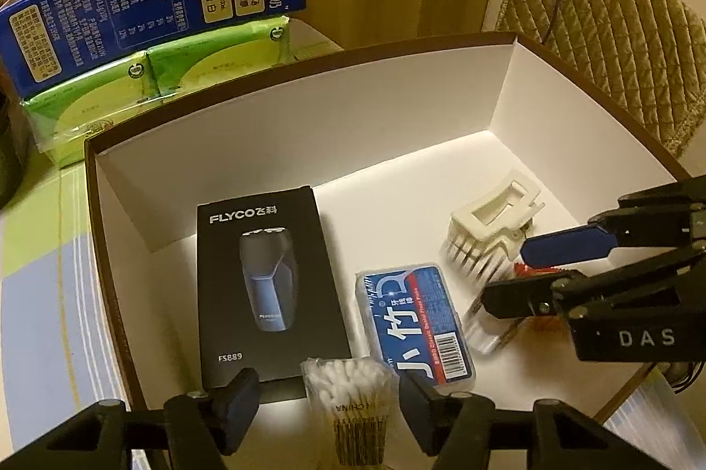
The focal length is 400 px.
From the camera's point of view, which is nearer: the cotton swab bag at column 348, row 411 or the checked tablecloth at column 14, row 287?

The cotton swab bag

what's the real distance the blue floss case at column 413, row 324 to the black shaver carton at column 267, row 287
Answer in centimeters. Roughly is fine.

Approx. 9 centimeters

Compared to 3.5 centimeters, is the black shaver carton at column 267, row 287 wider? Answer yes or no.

Yes

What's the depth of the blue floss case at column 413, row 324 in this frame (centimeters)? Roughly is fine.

Approx. 23 centimeters

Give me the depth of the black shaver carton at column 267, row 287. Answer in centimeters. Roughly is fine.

Approx. 22 centimeters

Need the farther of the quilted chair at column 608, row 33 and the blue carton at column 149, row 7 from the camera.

The quilted chair

